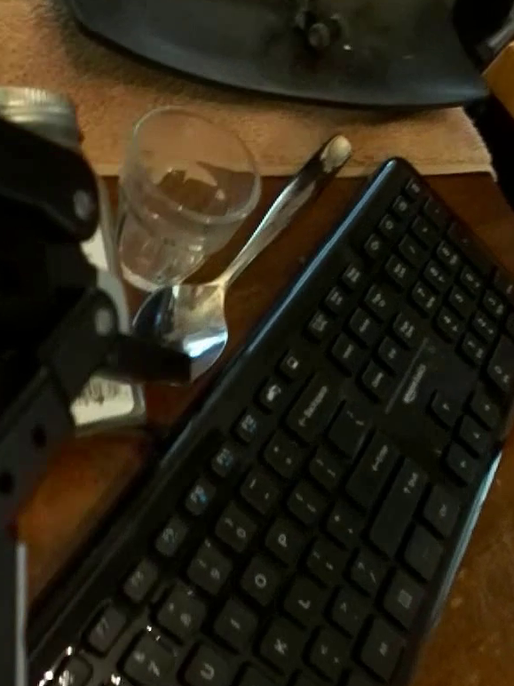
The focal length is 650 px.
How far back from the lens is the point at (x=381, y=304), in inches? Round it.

13

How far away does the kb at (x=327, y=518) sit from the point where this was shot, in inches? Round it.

10

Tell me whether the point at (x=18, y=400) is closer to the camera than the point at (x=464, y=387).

Yep

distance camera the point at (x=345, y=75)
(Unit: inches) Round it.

16

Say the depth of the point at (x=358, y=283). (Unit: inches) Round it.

12

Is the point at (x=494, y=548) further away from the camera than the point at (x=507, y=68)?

Nope

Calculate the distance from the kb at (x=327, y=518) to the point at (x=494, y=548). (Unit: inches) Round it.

4

